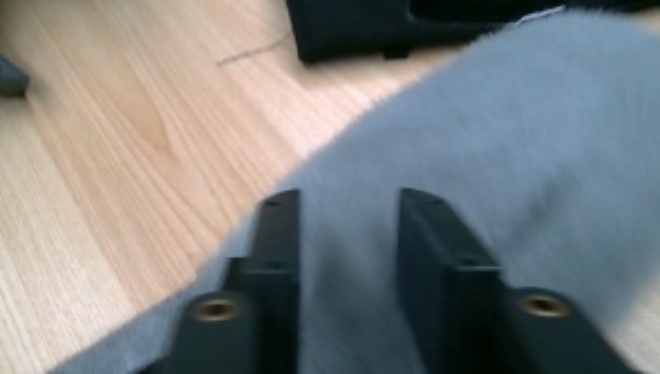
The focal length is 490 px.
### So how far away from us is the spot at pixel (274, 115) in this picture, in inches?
Approx. 7.5in

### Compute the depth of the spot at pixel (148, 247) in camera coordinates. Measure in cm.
Approx. 16.3cm

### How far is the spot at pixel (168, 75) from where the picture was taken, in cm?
Approx. 20.7cm

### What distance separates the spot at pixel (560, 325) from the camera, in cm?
Approx. 6.4cm

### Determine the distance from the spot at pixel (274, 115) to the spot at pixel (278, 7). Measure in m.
Approx. 0.065m

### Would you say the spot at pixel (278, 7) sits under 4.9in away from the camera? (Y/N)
N

